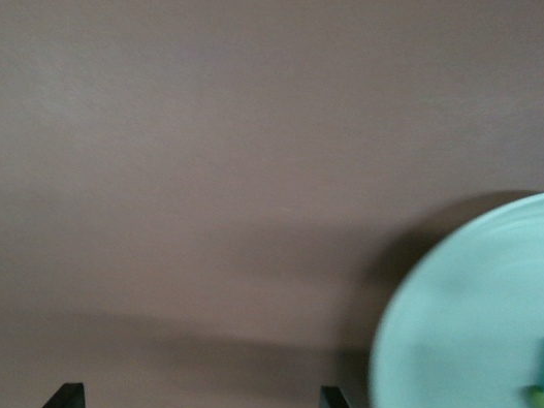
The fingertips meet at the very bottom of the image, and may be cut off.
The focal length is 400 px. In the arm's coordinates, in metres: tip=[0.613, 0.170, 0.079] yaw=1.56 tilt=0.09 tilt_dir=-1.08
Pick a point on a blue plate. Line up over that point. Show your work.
Blue plate: pixel (469, 320)
Going straight down, the gripper lands at: (223, 325)
Gap right in the image ≈ 0.141 m
Gap up in the image ≈ 0.007 m
Image right, in the arm's axes = (cos(yaw), sin(yaw)) = (cos(1.56), sin(1.56)) = (0.011, 1.000)
Image up, in the arm's axes = (-sin(yaw), cos(yaw)) = (-1.000, 0.011)
Move = gap right * image right + gap up * image up = 0.141 * (0.011, 1.000) + 0.007 * (-1.000, 0.011) = (-0.005, 0.141) m
New position = tip + move = (0.613, 0.170) + (-0.005, 0.141) = (0.608, 0.311) m
Length of the move = sqrt((-0.005)^2 + 0.141^2) = 0.141 m
Lined up already (within 0.02 m)? 0.141 >= 0.02, so no
